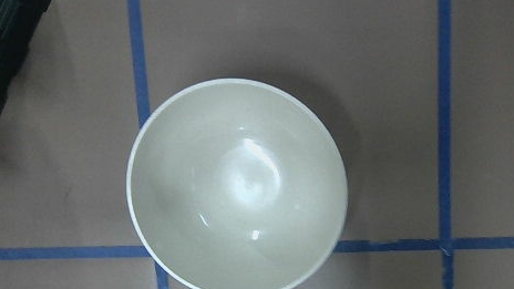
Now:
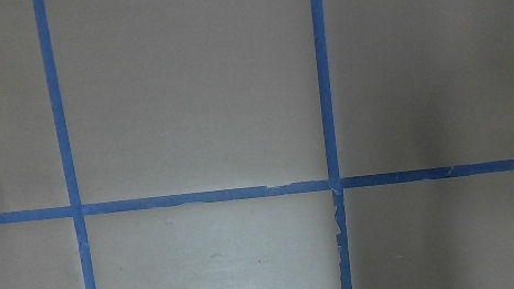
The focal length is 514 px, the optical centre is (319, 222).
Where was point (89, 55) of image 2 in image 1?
[188, 83]
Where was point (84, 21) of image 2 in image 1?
[187, 44]
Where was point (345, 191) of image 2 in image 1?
[455, 252]
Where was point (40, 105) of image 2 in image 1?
[128, 134]
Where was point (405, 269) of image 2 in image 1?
out of view
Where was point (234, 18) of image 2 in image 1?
[355, 54]
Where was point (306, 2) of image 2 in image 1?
[437, 43]
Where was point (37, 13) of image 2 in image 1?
[134, 31]
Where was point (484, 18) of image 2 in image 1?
out of view
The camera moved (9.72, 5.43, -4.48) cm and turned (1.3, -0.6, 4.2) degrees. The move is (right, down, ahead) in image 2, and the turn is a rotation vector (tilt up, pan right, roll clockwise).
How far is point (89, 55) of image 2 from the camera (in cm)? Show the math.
Match in image 1: (188, 83)
Lens distortion: small
Without the rotation = (188, 83) rotated by (-1.3, 0.6, -4.2) degrees = (185, 105)
Disparity in x = 185 - 89 = 96 px
Pixels from centre = 185 - 319 = -134 px
Depth = (focal length × move right - pixels from centre × move ahead) / disparity = (514 × 9.72 - (-134) × (-4.48)) / 96 = (4996.08 - 600.32) / 96 = 4395.76 / 96 = 45.8 cm
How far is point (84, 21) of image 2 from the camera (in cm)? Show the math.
Match in image 1: (187, 44)
Lens distortion: small
Without the rotation = (187, 44) rotated by (-1.3, 0.6, -4.2) degrees = (182, 67)
Disparity in x = 182 - 84 = 98 px
Pixels from centre = 182 - 319 = -137 px
Depth = (focal length × move right - pixels from centre × move ahead) / disparity = (514 × 9.72 - (-137) × (-4.48)) / 98 = (4996.08 - 613.76) / 98 = 4382.32 / 98 = 44.7 cm
